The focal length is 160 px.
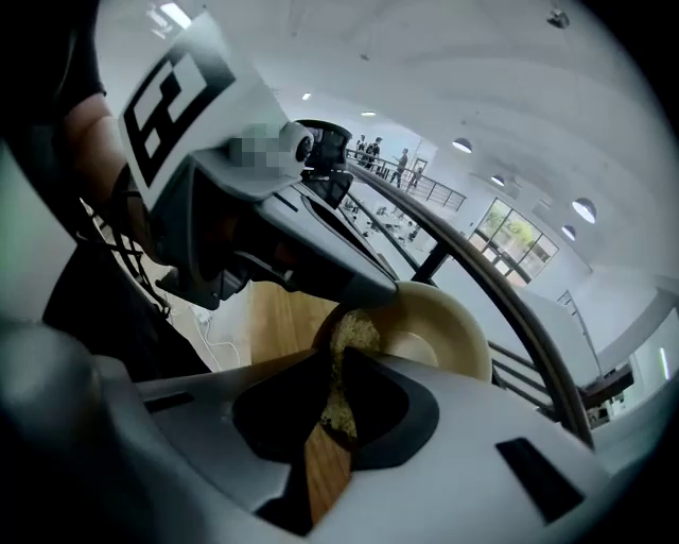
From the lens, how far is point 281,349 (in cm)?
38.5

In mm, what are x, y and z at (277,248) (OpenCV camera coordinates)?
(-29, -11, 76)

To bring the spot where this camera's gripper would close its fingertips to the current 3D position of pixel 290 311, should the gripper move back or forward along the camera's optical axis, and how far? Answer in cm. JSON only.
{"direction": "forward", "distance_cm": 36.5}

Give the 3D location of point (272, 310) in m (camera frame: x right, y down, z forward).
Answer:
(-0.196, 0.121, 0.456)

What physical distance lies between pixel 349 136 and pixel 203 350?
1570 millimetres

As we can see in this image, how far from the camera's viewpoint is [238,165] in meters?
0.060

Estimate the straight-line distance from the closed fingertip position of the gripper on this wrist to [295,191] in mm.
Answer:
106

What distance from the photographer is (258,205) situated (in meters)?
0.062

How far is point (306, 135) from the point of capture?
0.285 ft

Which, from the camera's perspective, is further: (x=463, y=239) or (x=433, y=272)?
(x=433, y=272)

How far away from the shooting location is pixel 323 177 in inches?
25.26

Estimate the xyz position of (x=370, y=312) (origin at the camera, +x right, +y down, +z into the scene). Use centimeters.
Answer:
(2.8, 3.5, 12.9)

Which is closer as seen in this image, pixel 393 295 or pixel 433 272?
pixel 393 295

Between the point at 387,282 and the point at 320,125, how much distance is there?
0.681m

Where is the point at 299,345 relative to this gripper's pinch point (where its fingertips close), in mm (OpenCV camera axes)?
(-94, 150, 297)

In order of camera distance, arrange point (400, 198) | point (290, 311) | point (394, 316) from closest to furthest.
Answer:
point (394, 316)
point (290, 311)
point (400, 198)

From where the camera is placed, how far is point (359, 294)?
0.097 metres

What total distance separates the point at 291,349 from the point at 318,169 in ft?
2.207

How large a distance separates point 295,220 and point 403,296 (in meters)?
0.102

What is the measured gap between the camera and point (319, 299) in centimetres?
53.0

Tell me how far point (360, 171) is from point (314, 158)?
2.045 feet

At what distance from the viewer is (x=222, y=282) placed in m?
0.095

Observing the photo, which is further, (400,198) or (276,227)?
(400,198)

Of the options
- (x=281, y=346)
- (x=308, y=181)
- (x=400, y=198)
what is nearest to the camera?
(x=281, y=346)

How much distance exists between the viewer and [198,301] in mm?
94

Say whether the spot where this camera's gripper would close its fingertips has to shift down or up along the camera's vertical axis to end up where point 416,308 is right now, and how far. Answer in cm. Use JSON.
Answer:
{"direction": "up", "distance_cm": 2.2}

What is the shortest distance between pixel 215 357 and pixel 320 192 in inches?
49.46
